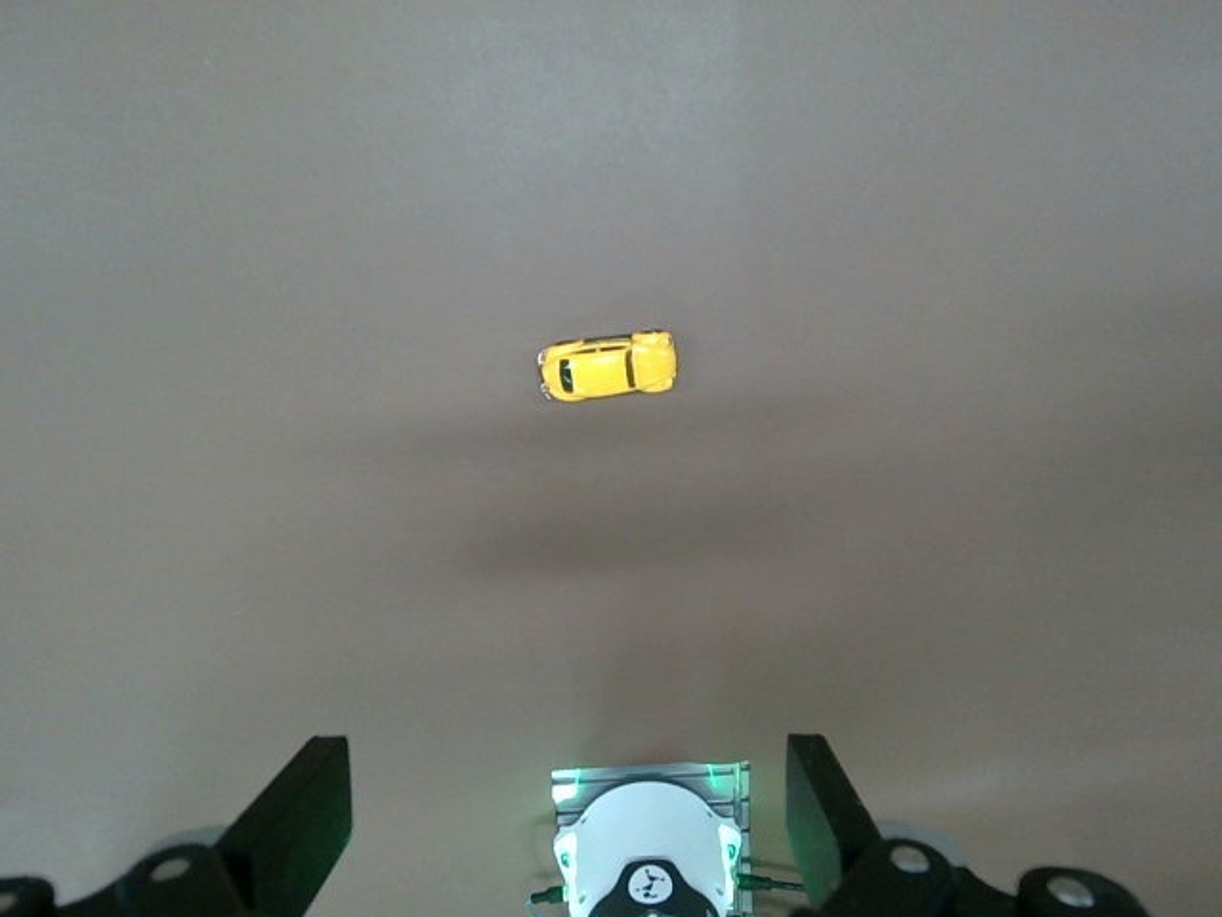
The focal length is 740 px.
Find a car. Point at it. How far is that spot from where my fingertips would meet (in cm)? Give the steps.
Where the fingertips would meet: at (570, 746), depth ≈ 16.4 cm
Car: at (621, 363), depth ≈ 56.7 cm
Ahead = object depth - fingertip depth = 56.7 - 16.4 = 40.3 cm
Right of the fingertips ≈ 1.4 cm
Down from the fingertips ≈ -14.1 cm
Total distance = √(ahead² + right² + down²) = √(40.3² + 1.4² + (-14.1)²) = 42.7 cm
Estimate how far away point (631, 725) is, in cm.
70.6
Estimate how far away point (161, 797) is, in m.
0.72
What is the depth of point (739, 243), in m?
0.57
